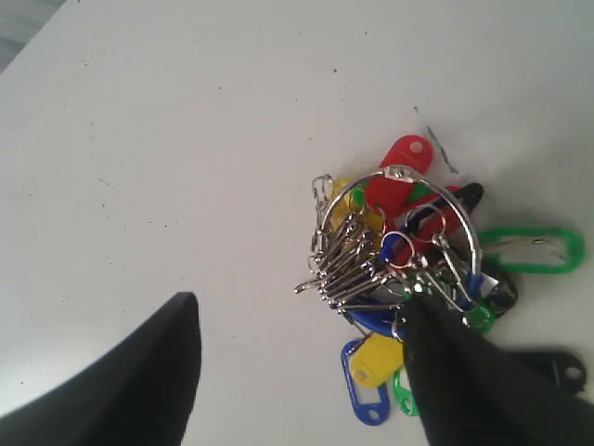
| pixel <166, 83> range from camera | 341 millimeters. |
| front-most of pixel <296, 177>, pixel <69, 135> | Pixel <296, 177>. |
| distance from camera to pixel <148, 334> | 92 millimeters. |
| more distant of pixel <496, 129> / pixel <233, 414> | Pixel <233, 414>. |
| pixel <209, 48> distance from lens | 323 millimeters. |
| pixel <148, 334> → pixel <296, 177> length | 207 millimeters. |
| estimated 3D distance, pixel <166, 83> to pixel <209, 48> | 44 millimeters. |
